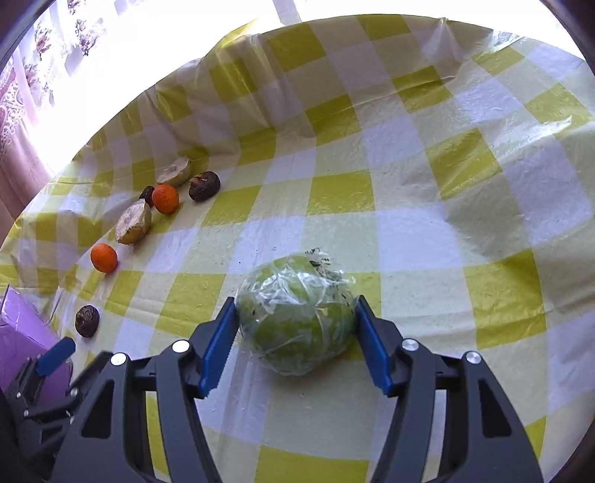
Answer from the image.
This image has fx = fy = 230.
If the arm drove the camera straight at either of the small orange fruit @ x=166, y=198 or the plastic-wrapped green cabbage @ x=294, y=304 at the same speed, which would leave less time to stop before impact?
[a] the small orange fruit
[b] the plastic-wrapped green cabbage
b
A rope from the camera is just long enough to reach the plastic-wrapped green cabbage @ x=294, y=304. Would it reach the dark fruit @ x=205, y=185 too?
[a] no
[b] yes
a
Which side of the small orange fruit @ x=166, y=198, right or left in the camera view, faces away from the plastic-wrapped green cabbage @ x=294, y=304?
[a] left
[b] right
a
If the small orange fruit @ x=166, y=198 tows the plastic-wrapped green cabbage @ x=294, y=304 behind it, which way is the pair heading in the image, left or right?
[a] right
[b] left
b
